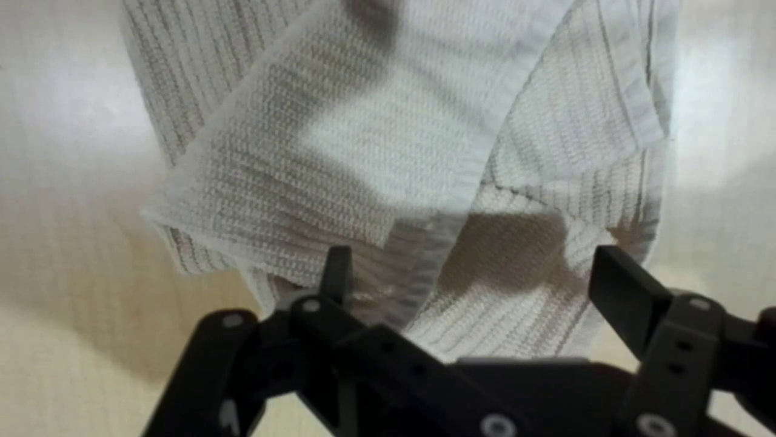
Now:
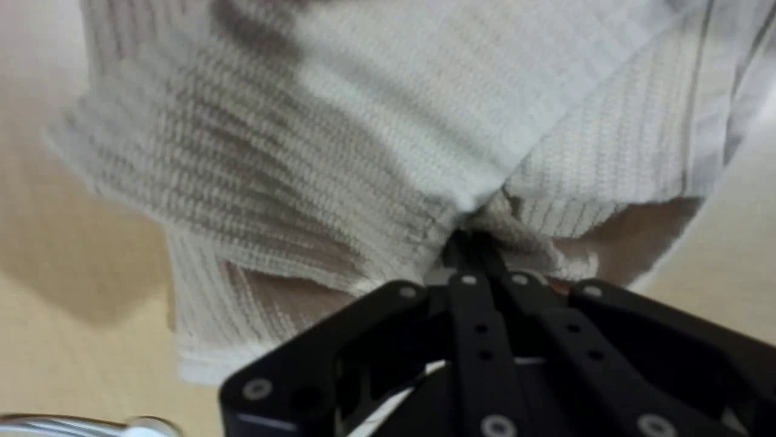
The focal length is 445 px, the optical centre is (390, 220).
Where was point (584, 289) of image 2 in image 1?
on the gripper
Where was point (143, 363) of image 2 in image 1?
out of view
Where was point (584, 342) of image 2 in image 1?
on the gripper
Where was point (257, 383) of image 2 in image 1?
on the gripper
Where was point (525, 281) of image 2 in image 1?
on the gripper
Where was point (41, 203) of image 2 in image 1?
out of view
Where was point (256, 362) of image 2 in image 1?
on the gripper
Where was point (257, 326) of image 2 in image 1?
out of view
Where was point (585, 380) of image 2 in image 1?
on the gripper
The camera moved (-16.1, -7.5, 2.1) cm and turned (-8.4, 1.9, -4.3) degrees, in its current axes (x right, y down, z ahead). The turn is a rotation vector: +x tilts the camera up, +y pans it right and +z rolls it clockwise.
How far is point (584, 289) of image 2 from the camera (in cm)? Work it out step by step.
Same point in image 1: it moves with the camera, so can't triangulate
Depth by eye ≈ 12.2 cm
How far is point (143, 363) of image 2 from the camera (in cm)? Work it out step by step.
Same point in image 1: out of view, so can't triangulate
Depth by eye ≈ 22.0 cm
